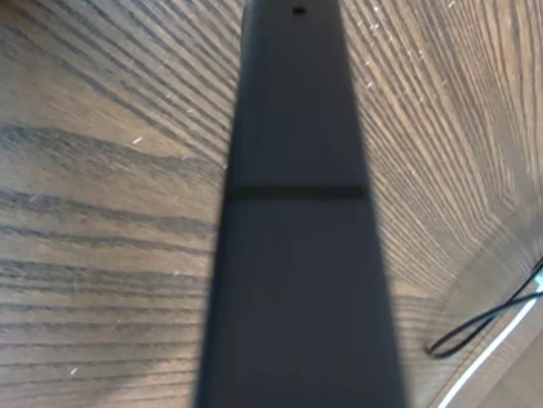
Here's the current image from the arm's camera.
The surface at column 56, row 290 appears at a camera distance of 14.2 cm.
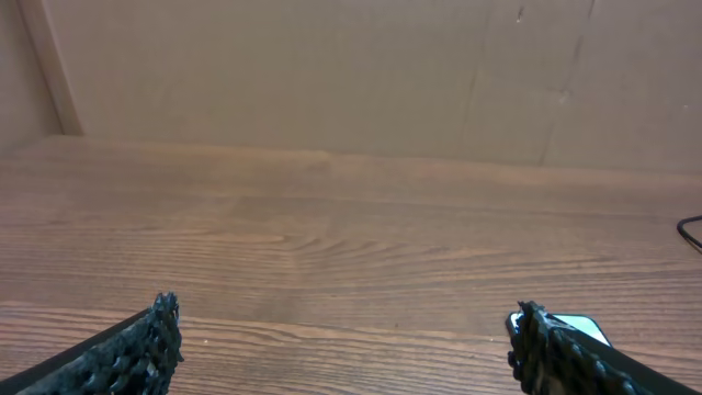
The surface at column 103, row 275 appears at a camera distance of 34.0 cm.
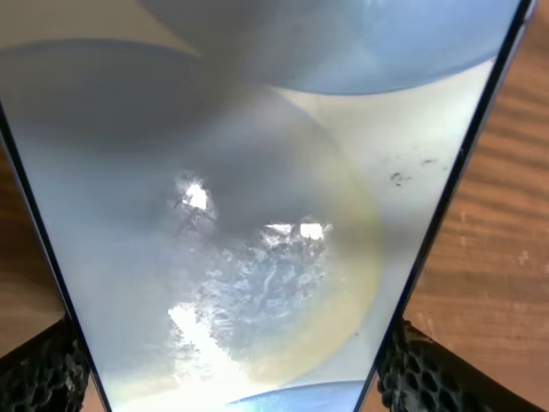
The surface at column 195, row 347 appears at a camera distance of 9.4 cm.
